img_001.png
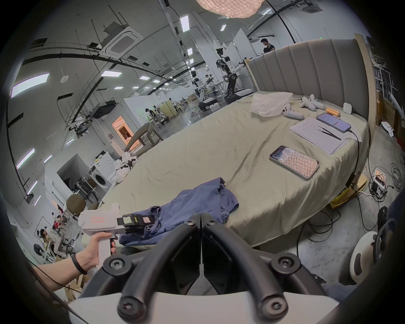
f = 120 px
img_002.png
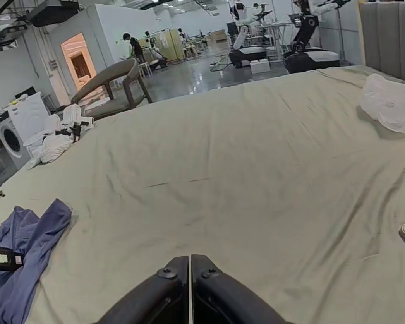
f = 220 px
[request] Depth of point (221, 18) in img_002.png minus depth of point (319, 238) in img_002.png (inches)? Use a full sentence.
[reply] With point (319, 238) in img_002.png set to zero depth, point (221, 18) in img_002.png sits at 248.7 inches.
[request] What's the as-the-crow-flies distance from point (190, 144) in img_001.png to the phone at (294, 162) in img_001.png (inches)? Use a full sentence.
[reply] The 3D distance between point (190, 144) in img_001.png and the phone at (294, 162) in img_001.png comes to 23.5 inches.
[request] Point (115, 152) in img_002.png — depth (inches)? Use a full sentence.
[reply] The depth of point (115, 152) in img_002.png is 28.5 inches.
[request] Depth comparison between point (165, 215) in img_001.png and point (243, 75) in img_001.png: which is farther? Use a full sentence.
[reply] Of point (165, 215) in img_001.png and point (243, 75) in img_001.png, the one farther from the camera is point (243, 75) in img_001.png.
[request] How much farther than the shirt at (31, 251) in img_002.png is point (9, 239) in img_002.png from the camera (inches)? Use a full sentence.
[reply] Point (9, 239) in img_002.png is more remote from the camera than the shirt at (31, 251) in img_002.png by 2.2 inches.
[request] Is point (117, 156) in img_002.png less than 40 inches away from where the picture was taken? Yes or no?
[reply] yes
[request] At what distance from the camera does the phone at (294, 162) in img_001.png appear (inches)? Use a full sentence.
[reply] The distance from the camera to the phone at (294, 162) in img_001.png is 10.8 inches.
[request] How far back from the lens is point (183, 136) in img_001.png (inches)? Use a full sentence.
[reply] Looking through the camera, point (183, 136) in img_001.png is about 39.3 inches away.
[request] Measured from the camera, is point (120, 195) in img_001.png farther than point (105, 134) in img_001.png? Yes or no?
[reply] no
